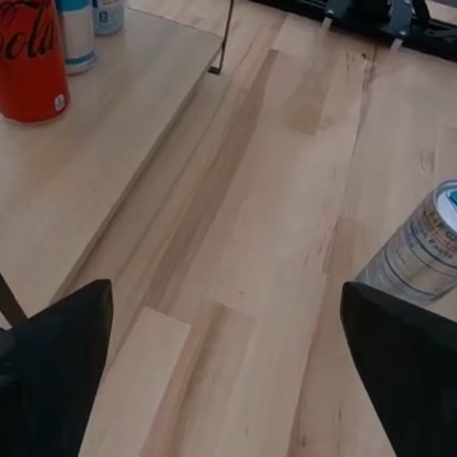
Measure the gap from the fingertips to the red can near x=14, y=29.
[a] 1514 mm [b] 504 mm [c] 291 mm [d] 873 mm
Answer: c
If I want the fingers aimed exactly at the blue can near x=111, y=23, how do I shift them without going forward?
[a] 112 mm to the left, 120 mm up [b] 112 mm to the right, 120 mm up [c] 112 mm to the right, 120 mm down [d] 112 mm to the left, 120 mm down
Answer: a
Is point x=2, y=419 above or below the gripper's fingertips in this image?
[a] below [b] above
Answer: a
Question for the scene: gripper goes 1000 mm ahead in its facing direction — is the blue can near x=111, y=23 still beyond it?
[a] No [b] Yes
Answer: a
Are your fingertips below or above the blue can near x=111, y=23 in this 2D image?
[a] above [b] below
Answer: b
